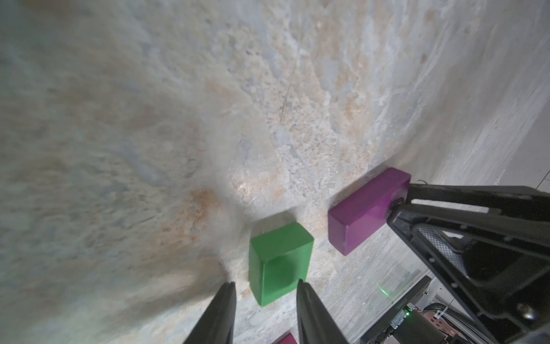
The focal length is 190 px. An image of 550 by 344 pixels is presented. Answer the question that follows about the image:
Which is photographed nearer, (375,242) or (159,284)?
(159,284)

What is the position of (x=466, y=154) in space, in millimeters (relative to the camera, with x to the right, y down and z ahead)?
(211, -26, 203)

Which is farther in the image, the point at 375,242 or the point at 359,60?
the point at 375,242

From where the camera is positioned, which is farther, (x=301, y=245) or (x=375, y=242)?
(x=375, y=242)

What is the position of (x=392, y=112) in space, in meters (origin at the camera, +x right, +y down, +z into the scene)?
(0.069, -0.034, 0.105)

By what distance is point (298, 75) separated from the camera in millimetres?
67

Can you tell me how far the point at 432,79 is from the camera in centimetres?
11.1

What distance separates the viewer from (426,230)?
11.3 centimetres

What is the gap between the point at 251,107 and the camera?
0.063m

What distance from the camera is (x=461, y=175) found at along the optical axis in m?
0.224

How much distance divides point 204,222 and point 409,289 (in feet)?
1.475

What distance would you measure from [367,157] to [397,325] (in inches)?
15.59

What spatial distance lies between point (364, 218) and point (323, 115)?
62 millimetres

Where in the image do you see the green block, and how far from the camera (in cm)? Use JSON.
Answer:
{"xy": [280, 246], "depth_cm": 8.6}

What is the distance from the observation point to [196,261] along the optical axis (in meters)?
0.078

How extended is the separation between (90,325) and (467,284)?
0.178 m

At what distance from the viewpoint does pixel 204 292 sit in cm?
8.8

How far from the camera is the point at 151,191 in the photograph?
5.8cm
